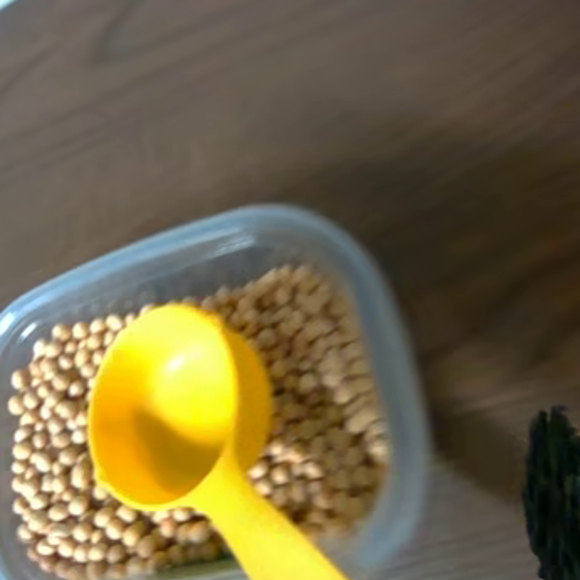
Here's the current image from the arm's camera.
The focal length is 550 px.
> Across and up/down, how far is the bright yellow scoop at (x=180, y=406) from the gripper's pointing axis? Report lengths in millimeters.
Move the gripper 19 millimeters to the left and 45 millimeters down.
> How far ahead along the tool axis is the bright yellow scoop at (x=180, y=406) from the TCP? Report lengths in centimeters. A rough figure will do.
9 centimeters or so.
